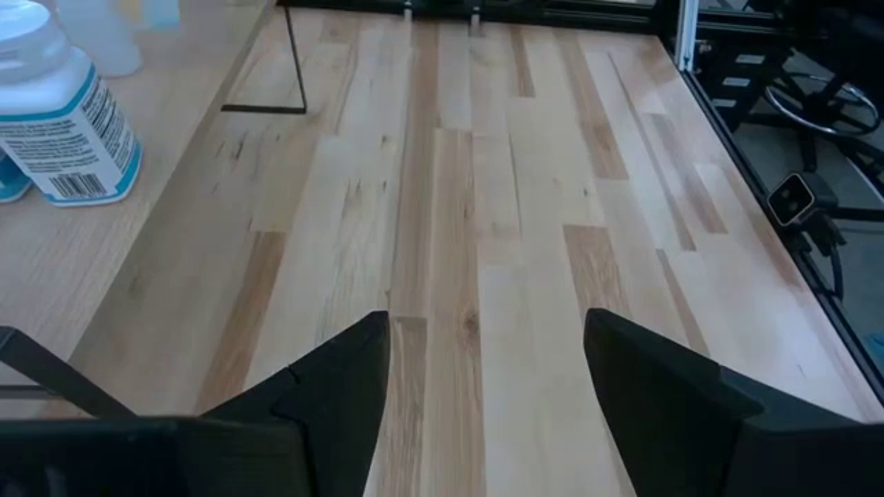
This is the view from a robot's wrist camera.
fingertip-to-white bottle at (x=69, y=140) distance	0.211 m
